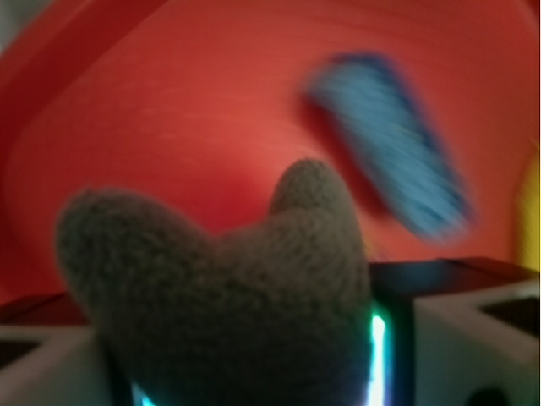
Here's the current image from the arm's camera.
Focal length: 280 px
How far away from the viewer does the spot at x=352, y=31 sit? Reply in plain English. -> The distance from the camera to the spot at x=352, y=31 is 9.8cm.
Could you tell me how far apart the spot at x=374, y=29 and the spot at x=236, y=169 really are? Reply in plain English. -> Taking depth into account, the spot at x=374, y=29 and the spot at x=236, y=169 are 7.3cm apart.
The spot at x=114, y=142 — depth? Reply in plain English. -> The spot at x=114, y=142 has a depth from the camera of 9.7cm.
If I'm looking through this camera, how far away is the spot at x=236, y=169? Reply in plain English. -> The camera depth at the spot at x=236, y=169 is 10.3cm.
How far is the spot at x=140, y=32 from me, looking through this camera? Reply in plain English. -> The camera depth at the spot at x=140, y=32 is 9.1cm.
